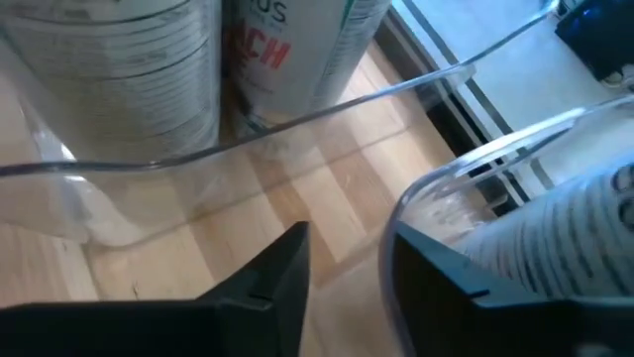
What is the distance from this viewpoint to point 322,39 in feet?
0.376

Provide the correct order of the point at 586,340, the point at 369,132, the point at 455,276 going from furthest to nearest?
the point at 369,132 > the point at 455,276 > the point at 586,340

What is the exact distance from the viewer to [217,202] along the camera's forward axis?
176mm

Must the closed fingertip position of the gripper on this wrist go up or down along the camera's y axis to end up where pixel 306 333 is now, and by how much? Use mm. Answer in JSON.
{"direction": "down", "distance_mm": 59}

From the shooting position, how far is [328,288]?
0.174 metres

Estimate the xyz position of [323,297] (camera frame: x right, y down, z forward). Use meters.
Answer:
(0.000, 0.063, 0.171)

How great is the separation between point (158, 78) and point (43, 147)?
12.3 cm

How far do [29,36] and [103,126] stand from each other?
0.104 feet

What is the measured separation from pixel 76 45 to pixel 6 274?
127 millimetres

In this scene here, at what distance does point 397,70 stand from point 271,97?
0.486 ft

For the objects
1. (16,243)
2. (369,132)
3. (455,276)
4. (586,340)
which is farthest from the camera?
(369,132)

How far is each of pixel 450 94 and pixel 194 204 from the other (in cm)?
20.3

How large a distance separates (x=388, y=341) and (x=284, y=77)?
14.2 centimetres

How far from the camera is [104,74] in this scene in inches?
3.08

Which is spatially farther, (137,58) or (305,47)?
(305,47)

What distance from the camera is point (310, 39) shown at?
4.48 inches

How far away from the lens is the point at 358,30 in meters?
0.117

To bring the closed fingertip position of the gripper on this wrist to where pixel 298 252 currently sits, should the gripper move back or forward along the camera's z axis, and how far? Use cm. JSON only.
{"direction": "back", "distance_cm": 2.9}

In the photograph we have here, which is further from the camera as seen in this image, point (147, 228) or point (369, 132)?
point (369, 132)

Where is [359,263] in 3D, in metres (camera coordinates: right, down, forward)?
(0.021, 0.048, 0.185)

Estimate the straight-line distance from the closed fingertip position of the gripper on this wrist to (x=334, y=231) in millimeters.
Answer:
81

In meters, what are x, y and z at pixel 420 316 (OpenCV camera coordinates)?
(0.024, 0.034, 0.080)

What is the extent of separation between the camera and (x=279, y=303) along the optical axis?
6.2 centimetres

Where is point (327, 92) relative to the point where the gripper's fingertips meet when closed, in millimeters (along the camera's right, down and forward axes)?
(-8, -58, 38)

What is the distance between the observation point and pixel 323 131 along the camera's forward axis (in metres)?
0.214

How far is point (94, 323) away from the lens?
0.116 ft

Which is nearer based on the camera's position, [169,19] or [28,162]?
[169,19]
